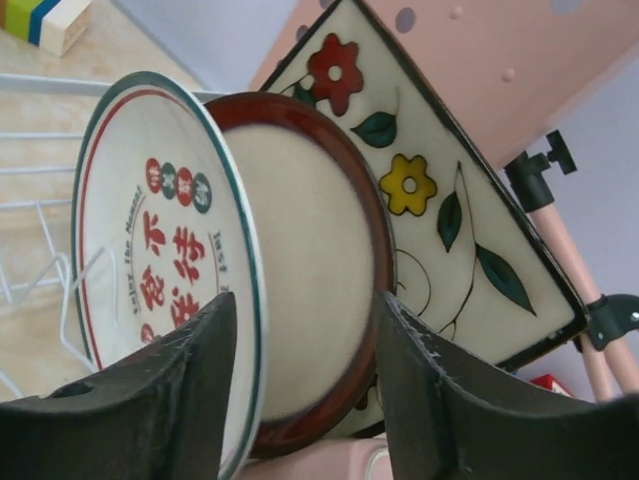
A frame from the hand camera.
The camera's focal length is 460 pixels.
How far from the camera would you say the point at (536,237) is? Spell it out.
eight inches
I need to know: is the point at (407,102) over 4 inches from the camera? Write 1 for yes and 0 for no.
1
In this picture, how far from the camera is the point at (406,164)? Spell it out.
nine inches
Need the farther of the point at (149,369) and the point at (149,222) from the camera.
the point at (149,222)
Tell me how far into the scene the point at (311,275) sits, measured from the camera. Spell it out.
ten inches
